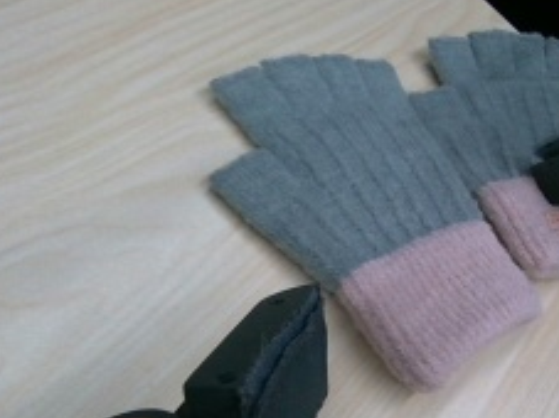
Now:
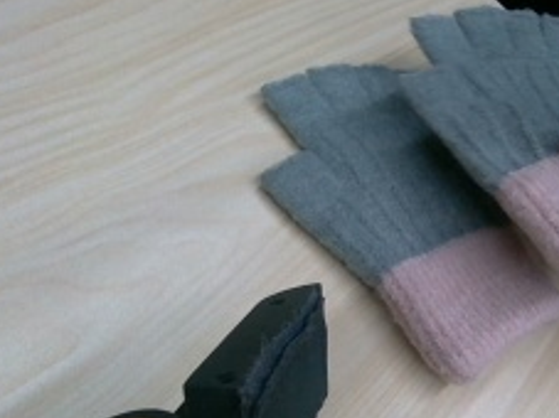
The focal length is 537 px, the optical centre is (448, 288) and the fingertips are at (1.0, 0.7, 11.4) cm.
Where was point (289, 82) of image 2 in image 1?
[241, 75]
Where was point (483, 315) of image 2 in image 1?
[451, 319]
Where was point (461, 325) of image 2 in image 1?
[426, 330]
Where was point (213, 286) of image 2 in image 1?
[158, 296]
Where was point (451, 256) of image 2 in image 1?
[416, 257]
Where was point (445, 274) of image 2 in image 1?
[410, 276]
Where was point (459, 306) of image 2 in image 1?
[424, 309]
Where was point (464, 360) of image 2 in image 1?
[429, 367]
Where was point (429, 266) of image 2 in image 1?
[392, 268]
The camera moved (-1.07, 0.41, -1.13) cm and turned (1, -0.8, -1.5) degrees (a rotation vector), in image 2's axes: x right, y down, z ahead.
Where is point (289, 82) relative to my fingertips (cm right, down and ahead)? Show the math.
Same point in image 1: (241, 75)
Lens distortion: small
Corrected for the turn = (241, 75) rotated by (-1, 0.8, 1.5) degrees = (256, 82)
Shift in x = 256 - 289 = -33 px
Pixels from centre = 256 - 448 = -192 px
Depth = (focal length * move right - pixels from centre * move ahead) / shift = (537 * (-1.07) - (-192) * (-1.13)) / (-33) = (-574.59 - 216.96) / (-33) = -791.55 / (-33) = 24.0 cm
Right of the camera = (x - centre x) * depth / focal length = (289 - 448) * 24.0 / 537 = -7.1 cm
Down from the camera = (y - centre y) * depth / focal length = (82 - 288) * 24.0 / 537 = -9.2 cm
From the fingertips = (right, down, depth) - fingertips = (-7.1, -9.2, 24.0) - (1.0, 0.7, 11.4) = (-8.1, -9.9, 12.6) cm
Between the fingers? no
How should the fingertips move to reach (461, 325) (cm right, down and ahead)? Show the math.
Same point in image 1: (426, 330)
Lens distortion: small
Corrected for the turn = (426, 330) rotated by (-1, 0.8, 1.5) degrees = (432, 339)
Shift in x = 432 - 461 = -29 px
Pixels from centre = 432 - 448 = -16 px
Depth = (focal length * move right - pixels from centre * move ahead) / shift = (537 * (-1.07) - (-16) * (-1.13)) / (-29) = (-574.59 - 18.08) / (-29) = -592.67 / (-29) = 20.4 cm
Right of the camera = (x - centre x) * depth / focal length = (461 - 448) * 20.4 / 537 = 0.5 cm
Down from the camera = (y - centre y) * depth / focal length = (325 - 288) * 20.4 / 537 = 1.4 cm
From the fingertips = (right, down, depth) - fingertips = (0.5, 1.4, 20.4) - (1.0, 0.7, 11.4) = (-0.5, 0.7, 9.0) cm
Between the fingers? no
